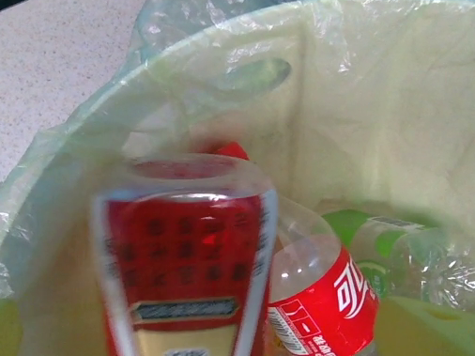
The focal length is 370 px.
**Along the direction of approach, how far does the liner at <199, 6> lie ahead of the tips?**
8.0 centimeters

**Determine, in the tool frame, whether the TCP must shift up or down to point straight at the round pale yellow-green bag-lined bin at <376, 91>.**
Up

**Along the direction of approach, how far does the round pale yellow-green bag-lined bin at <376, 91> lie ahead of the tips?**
10.8 centimeters

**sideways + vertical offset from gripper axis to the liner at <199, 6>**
0.1 centimeters to the right, then 7.0 centimeters up

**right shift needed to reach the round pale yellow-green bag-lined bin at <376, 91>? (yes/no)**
Yes

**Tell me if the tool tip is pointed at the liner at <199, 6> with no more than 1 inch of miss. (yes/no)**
No

